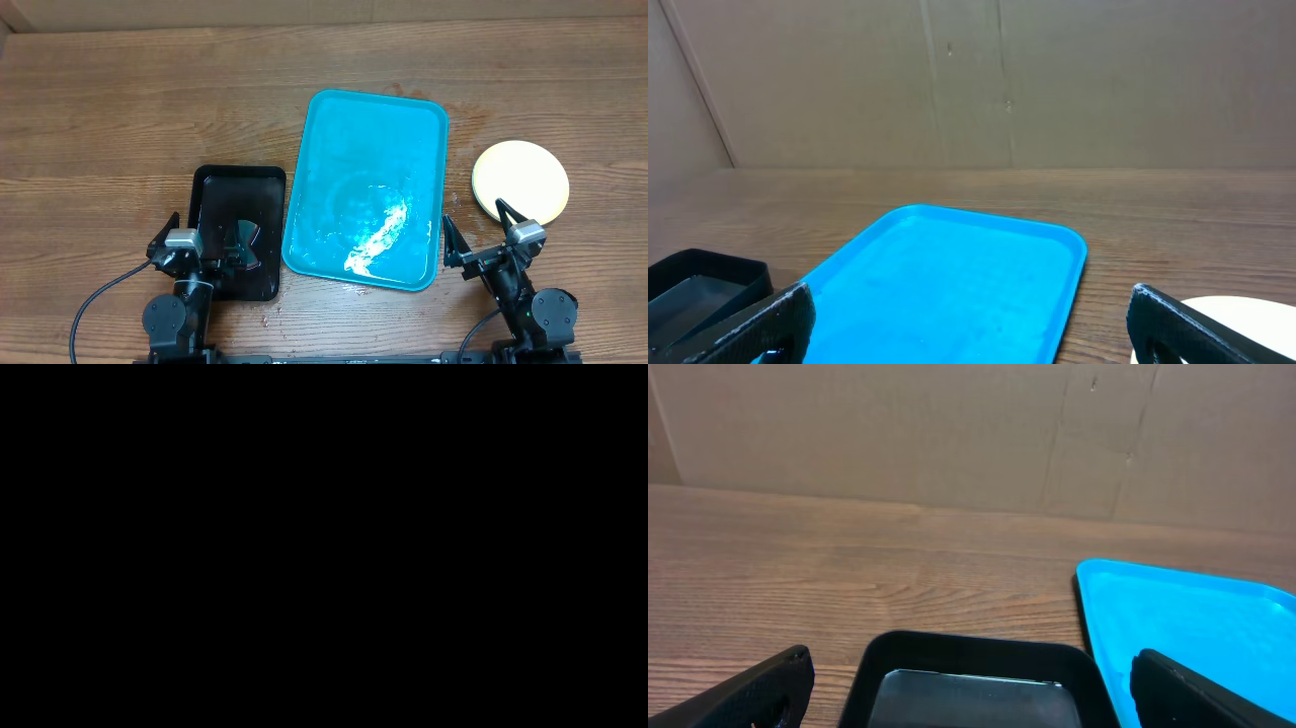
If the end effector should aim straight at the plate located at (1241, 309), what in-plane move is needed?
A. left 22 centimeters, down 13 centimeters
B. right 22 centimeters, down 13 centimeters
C. left 22 centimeters, up 13 centimeters
D. right 22 centimeters, up 13 centimeters
B.
How far to go forward till I'm level with the plate located at (1241, 309)?
A. 3 centimeters
B. 6 centimeters
C. 13 centimeters
C.
